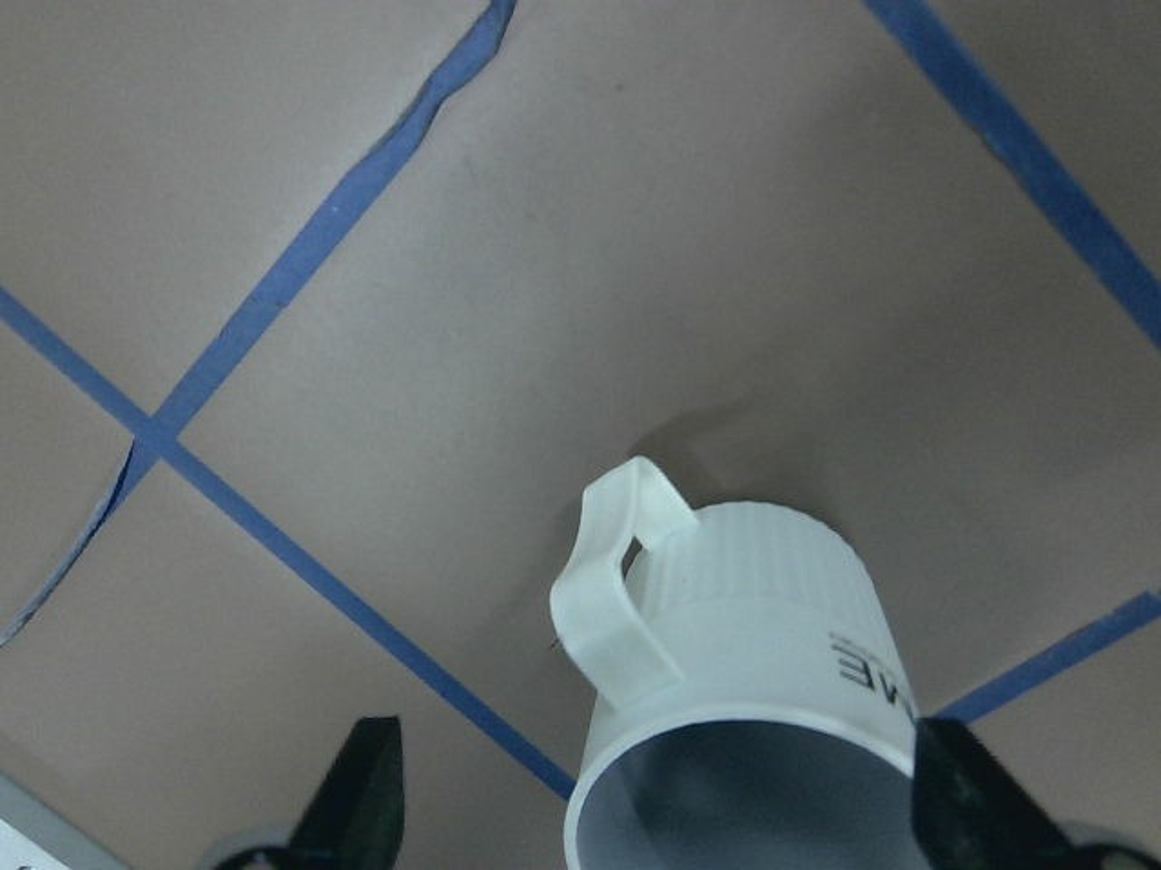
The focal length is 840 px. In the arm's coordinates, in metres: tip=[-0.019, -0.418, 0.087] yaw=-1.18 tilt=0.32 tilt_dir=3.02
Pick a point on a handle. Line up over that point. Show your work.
Handle: at (617, 589)
Spot straight below the gripper: (656, 697)
Gap right in the picture ≈ -0.009 m
Gap up in the picture ≈ 0.020 m
Picture right, in the arm's axes = (cos(yaw), sin(yaw)) = (cos(-1.18), sin(-1.18)) = (0.381, -0.925)
Picture up, in the arm's axes = (-sin(yaw), cos(yaw)) = (0.925, 0.381)
Move = gap right × picture right + gap up × picture up = -0.009 × (0.381, -0.925) + 0.020 × (0.925, 0.381) = (0.015, 0.016) m
New position = tip + move = (-0.019, -0.418) + (0.015, 0.016) = (-0.004, -0.402) m
Distance to move = √(0.015² + 0.016²) = 0.022 m
Lined up before the move (within 0.02 m)? 0.022 ≥ 0.02, so no
